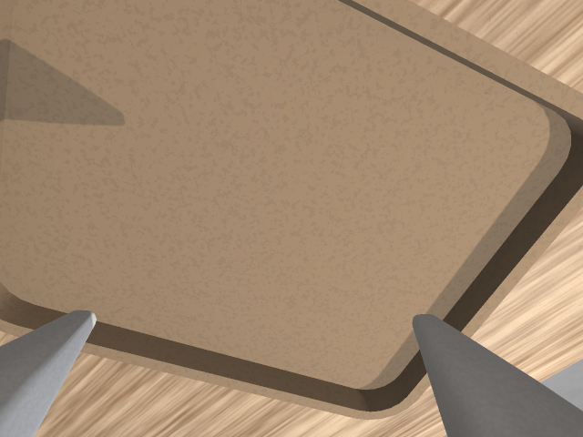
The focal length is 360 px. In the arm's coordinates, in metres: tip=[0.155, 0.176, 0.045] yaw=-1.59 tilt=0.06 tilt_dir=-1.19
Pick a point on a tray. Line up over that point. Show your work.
Tray: pixel (272, 186)
Going straight down, the gripper lands at: (263, 181)
Gap right in the picture ≈ 0.005 m
Gap up in the picture ≈ -0.002 m
Picture right, in the arm's axes = (cos(yaw), sin(yaw)) = (cos(-1.59), sin(-1.59)) = (-0.019, -1.000)
Picture up, in the arm's axes = (-sin(yaw), cos(yaw)) = (1.000, -0.019)
Move = gap right · picture right + gap up · picture up = 0.005 · (-0.019, -1.000) + (-0.002) · (1.000, -0.019) = (-0.002, -0.005) m
Target = tip + move = (0.155, 0.176) + (-0.002, -0.005) = (0.153, 0.171) m
Distance to move = √((-0.002)² + (-0.005)²) = 0.005 m
Lined up already (within 0.02 m)? 0.005 < 0.02, so yes
